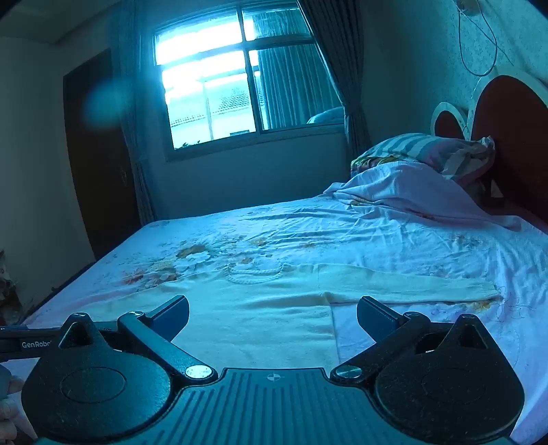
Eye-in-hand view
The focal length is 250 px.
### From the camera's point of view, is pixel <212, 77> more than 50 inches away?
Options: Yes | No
Yes

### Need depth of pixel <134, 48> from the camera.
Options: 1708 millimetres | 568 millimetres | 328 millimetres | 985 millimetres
1708 millimetres

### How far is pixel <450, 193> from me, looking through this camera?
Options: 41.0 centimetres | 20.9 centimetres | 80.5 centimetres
80.5 centimetres

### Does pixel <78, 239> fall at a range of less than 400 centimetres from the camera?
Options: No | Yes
Yes

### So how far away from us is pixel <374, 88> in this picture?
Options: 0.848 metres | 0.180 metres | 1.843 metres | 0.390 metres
1.843 metres

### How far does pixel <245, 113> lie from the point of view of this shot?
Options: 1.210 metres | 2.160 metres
2.160 metres

